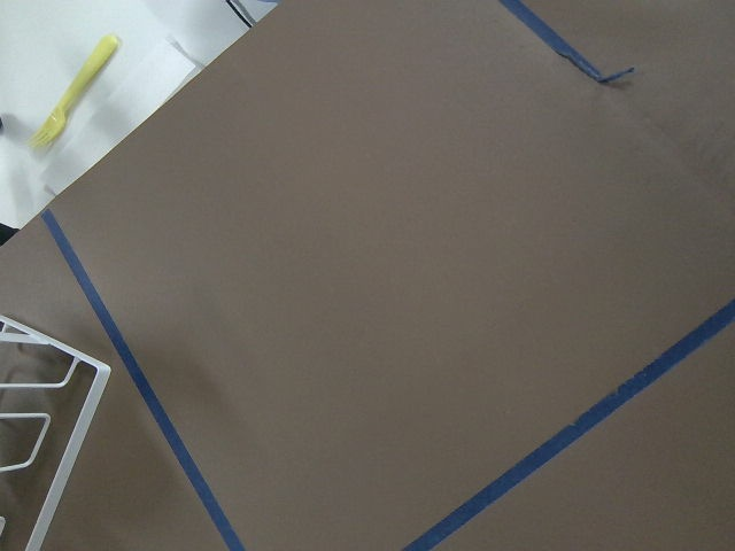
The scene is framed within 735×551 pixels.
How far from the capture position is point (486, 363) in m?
0.340

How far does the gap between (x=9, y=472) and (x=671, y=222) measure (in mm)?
503

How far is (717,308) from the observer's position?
31.4 cm

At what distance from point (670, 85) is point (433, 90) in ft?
0.495

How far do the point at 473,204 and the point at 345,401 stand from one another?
15.7cm

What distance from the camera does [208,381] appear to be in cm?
38.3

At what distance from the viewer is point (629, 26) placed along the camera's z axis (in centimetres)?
34.9

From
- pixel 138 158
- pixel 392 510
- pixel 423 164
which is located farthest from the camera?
pixel 138 158

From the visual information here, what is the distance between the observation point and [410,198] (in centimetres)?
36.7

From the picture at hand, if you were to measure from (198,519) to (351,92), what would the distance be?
0.321 meters

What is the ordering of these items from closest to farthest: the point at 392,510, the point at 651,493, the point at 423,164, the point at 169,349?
the point at 651,493
the point at 392,510
the point at 423,164
the point at 169,349

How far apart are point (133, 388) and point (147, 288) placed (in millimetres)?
75

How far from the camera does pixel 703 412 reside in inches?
12.14

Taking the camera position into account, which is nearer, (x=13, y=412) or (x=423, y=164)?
(x=423, y=164)

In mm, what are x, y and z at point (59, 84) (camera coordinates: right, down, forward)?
(-347, -218, 597)

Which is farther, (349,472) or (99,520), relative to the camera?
(99,520)

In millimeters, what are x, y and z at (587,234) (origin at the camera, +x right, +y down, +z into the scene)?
(138, -28, 337)

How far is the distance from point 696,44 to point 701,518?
28.9cm

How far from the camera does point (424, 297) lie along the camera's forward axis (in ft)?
1.166

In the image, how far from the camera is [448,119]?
36.9cm

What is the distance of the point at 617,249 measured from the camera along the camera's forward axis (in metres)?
0.332

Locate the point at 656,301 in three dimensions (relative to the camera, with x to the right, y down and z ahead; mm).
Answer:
(174, 14, 323)

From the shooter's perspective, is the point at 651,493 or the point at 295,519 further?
the point at 295,519
